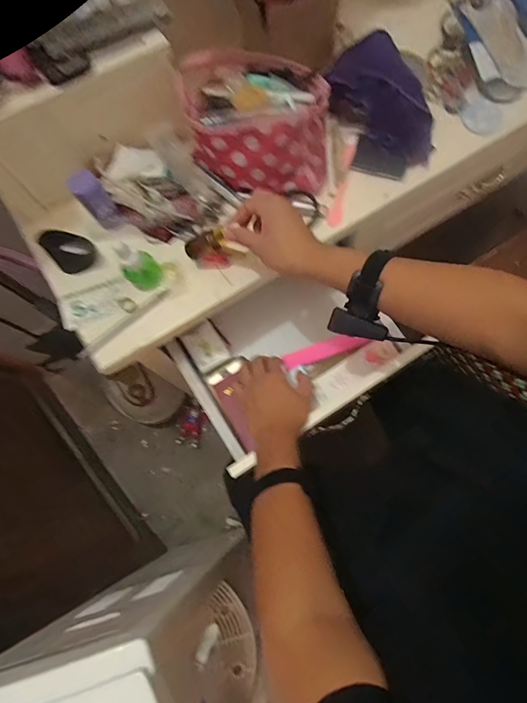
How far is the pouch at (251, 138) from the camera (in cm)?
51.2
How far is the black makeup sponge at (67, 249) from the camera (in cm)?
51.0
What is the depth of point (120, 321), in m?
0.494
